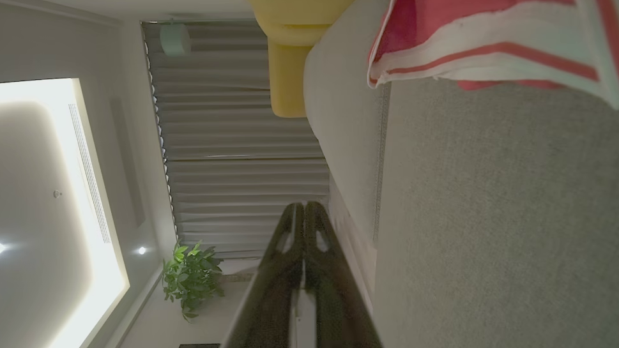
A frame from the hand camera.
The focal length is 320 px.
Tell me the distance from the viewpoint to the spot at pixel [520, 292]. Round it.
16 centimeters
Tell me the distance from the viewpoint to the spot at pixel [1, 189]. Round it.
209 centimeters
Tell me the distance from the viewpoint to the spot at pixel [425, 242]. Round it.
27 centimeters
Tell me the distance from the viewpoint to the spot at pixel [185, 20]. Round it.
324 centimeters
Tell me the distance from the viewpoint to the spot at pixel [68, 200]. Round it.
275 centimeters
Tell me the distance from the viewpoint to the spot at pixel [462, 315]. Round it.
21 centimeters
